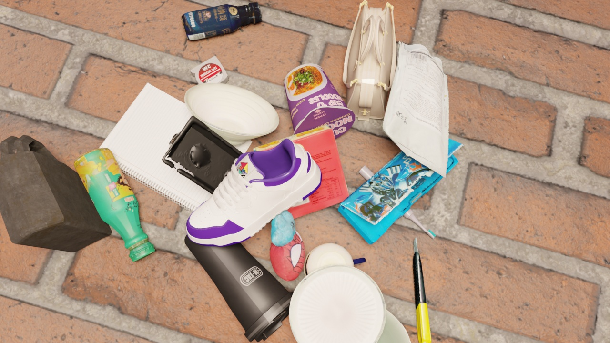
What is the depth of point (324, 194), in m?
0.773
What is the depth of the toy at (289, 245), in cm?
76.1
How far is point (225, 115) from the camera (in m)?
0.790
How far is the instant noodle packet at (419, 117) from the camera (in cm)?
80.6
